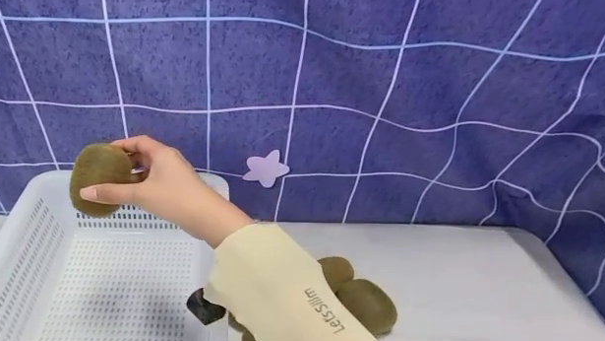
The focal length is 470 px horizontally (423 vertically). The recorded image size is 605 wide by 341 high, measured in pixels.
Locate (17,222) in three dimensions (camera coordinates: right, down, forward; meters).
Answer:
(-0.340, 0.066, 0.512)

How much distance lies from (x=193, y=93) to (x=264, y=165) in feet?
0.479

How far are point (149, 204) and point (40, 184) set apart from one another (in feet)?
0.961

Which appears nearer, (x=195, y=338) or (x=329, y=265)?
(x=195, y=338)

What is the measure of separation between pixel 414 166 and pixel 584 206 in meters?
0.201

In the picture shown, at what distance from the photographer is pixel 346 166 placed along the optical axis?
0.661 meters

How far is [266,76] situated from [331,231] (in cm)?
29.5

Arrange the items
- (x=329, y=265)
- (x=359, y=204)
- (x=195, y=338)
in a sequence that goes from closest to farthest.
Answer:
(x=195, y=338), (x=329, y=265), (x=359, y=204)

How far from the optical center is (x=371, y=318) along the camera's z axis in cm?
54.7

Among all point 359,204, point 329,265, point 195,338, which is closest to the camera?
point 195,338

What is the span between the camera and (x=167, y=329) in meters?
0.519

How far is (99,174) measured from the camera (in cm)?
39.4

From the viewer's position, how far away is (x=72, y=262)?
58.9cm

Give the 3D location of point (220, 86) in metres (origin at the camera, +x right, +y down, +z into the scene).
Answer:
(-0.095, -0.108, 0.552)

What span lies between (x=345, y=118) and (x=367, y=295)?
0.792ft

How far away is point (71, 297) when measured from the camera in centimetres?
54.0

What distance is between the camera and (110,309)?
53.2 centimetres

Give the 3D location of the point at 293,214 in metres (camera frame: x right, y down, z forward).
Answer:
(-0.013, 0.072, 0.701)

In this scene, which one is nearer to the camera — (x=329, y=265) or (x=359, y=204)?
(x=329, y=265)

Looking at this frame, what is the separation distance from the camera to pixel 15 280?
0.482 m

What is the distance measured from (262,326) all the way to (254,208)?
370 mm

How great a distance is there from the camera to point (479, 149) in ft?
2.162
